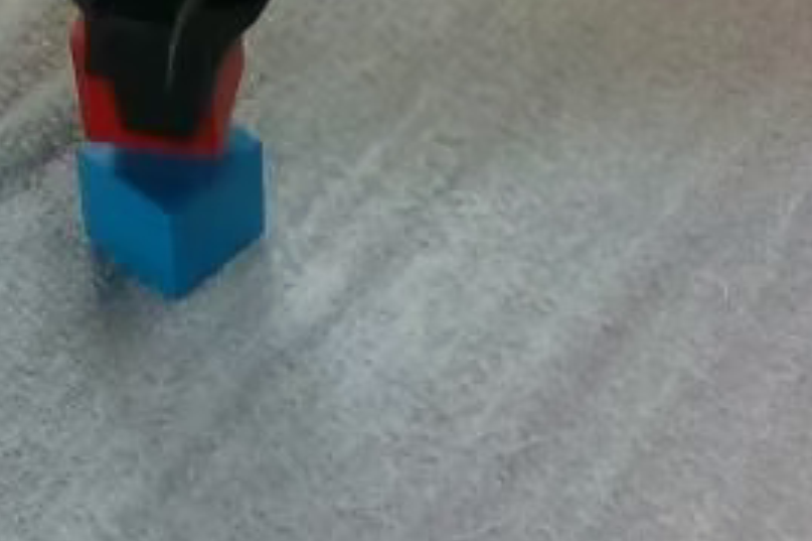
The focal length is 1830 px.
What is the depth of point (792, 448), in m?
0.507
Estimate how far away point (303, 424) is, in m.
0.512
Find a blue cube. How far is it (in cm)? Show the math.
Position in the image: (170, 219)
Edges: (87, 227), (264, 206)
Apparent span = √((264 − 87)² + (227 − 206)²) = 178 px
Actual span ≈ 5.3 cm
Depth = focal length × actual span ÷ apparent span = 1830 × 5.3 ÷ 178 = 54.5 cm
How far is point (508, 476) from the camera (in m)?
0.501
